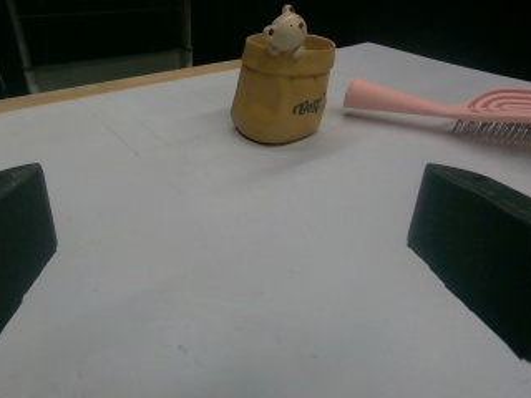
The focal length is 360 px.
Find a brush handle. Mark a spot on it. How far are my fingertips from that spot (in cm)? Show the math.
Where the fingertips would meet: at (230, 184), depth ≈ 10.8 cm
Brush handle: at (369, 95), depth ≈ 34.4 cm
Forward = object depth − fingertip depth = 34.4 − 10.8 = 23.6 cm
Right of the fingertips ≈ 14.3 cm
Down from the fingertips ≈ -9.6 cm
Straight-line distance = √(forward² + right² + down²) = √(23.6² + 14.3² + (-9.6)²) = 29.2 cm
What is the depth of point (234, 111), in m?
0.321
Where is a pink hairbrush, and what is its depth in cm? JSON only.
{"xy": [513, 116], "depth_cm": 30.1}
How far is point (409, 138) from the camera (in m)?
0.334
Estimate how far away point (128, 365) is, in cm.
14.7
